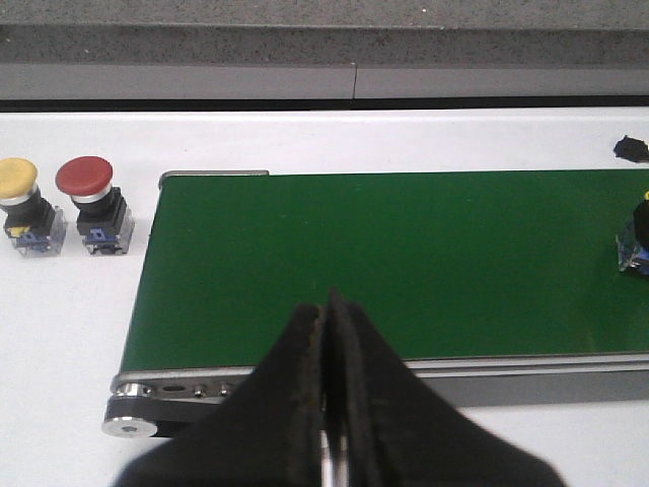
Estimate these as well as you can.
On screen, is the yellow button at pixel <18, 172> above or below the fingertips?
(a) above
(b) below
a
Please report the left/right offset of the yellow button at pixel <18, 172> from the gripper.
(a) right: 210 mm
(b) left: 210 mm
b
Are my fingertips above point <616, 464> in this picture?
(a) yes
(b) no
a
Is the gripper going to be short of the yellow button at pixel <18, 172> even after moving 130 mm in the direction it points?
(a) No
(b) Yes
b
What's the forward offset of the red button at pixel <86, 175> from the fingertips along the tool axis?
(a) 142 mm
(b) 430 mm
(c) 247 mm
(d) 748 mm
c
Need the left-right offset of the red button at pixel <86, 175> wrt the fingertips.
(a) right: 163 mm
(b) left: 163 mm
b
